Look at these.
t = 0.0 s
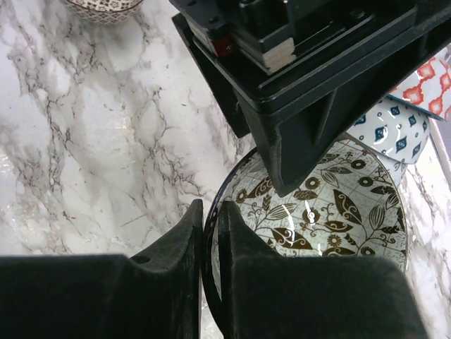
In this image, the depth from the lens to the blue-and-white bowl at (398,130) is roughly 24.5 cm.
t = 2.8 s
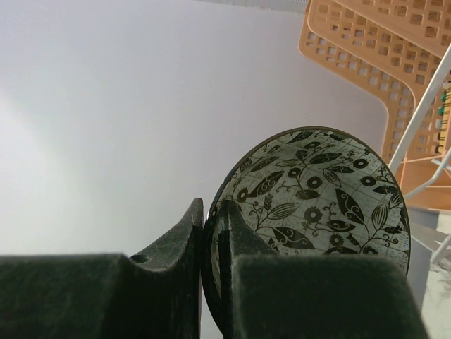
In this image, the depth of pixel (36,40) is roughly 55.8 cm.
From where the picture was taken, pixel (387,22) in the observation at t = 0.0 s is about 7.3 cm away.
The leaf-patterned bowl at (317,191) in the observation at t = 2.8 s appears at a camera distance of 17.1 cm.
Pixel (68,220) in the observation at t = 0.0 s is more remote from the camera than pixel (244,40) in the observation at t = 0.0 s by 21.4 cm.
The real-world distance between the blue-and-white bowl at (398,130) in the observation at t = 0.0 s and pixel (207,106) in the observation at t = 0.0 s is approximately 22.7 cm.
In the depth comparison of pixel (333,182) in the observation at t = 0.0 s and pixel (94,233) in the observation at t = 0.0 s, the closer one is pixel (333,182) in the observation at t = 0.0 s.
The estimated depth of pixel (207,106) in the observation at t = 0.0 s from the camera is 37.5 cm.
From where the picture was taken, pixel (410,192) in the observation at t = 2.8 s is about 39.8 cm away.
